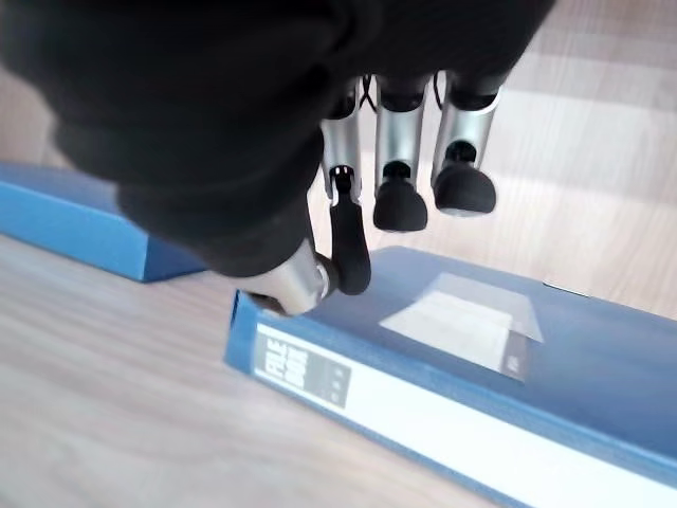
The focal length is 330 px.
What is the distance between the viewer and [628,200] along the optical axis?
0.332 metres

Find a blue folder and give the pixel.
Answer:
[455,359]

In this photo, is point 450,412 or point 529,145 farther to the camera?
point 529,145

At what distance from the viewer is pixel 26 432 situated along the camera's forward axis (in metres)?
0.121

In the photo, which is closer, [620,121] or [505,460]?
[505,460]

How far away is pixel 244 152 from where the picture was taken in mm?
53

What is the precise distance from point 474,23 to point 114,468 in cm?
15.5

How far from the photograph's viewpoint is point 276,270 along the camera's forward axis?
0.083 meters

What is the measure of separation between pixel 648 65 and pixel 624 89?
2.9 centimetres

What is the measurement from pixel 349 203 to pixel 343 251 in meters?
0.023

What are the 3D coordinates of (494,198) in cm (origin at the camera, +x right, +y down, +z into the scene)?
(6.1, -2.5, 12.0)

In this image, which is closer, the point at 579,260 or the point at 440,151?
the point at 440,151

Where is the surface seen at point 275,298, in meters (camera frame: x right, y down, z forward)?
(-0.013, 0.008, 0.094)

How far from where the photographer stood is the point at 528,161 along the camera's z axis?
35.7 cm

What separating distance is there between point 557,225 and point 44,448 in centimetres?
43.5

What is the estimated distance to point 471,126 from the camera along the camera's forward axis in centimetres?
12.0

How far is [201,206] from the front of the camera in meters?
0.058

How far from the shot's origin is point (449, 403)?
0.128 meters
